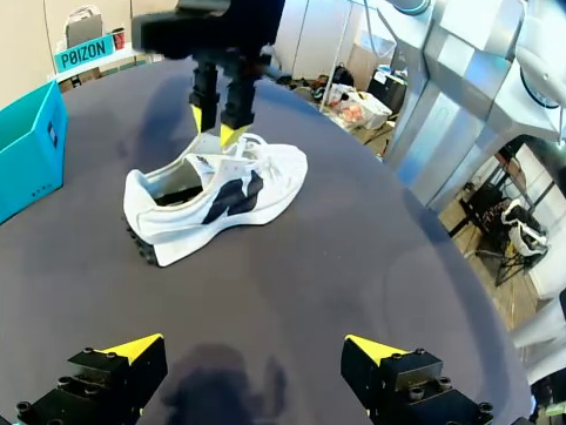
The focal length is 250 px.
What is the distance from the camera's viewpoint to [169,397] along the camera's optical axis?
191mm

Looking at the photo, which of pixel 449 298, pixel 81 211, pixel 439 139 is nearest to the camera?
pixel 81 211

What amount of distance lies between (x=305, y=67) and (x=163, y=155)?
2.67 metres

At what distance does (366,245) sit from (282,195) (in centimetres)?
15.6

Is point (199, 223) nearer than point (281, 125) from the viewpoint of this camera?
Yes

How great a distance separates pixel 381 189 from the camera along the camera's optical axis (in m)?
0.48

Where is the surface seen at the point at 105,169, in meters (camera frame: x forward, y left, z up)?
(0.379, 0.331, 0.094)

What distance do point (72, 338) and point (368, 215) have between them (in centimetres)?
49.3

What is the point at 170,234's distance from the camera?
26.3 centimetres

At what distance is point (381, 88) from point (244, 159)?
2581 millimetres

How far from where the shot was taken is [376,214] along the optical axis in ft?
1.41

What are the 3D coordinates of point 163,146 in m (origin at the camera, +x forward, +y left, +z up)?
(0.443, 0.232, 0.139)

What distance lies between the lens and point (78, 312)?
21.8 centimetres

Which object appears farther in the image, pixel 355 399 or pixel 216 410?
pixel 355 399

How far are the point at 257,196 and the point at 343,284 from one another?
0.554ft

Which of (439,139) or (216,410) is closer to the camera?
(216,410)

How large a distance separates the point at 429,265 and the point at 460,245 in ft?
5.49

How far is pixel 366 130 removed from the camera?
2.34 metres

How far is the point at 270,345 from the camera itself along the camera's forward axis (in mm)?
256

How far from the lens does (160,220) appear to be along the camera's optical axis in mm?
241

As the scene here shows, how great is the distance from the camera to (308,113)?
0.62 metres

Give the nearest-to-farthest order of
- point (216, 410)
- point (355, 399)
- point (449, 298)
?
point (216, 410) → point (355, 399) → point (449, 298)

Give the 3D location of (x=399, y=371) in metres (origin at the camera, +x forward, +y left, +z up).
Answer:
(0.061, -0.039, -0.049)
